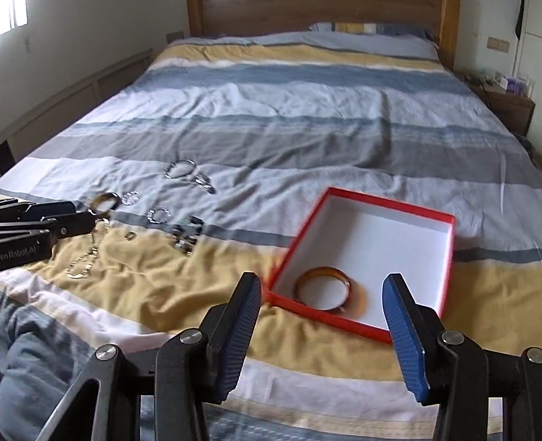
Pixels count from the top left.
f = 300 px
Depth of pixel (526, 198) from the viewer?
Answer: 41.0cm
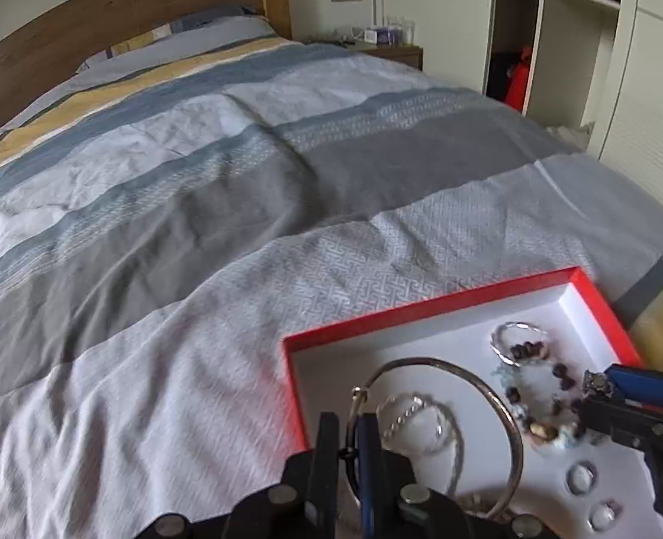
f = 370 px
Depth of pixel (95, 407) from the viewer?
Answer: 20.4cm
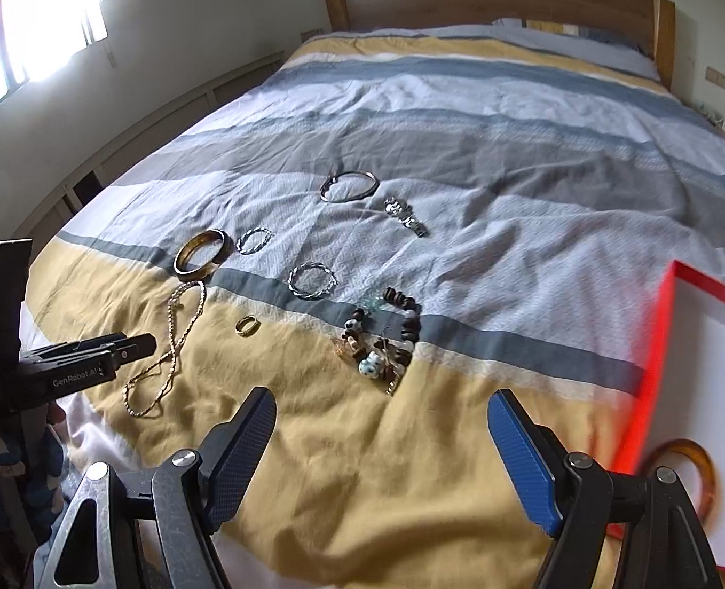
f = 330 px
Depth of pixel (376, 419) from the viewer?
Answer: 19.3cm
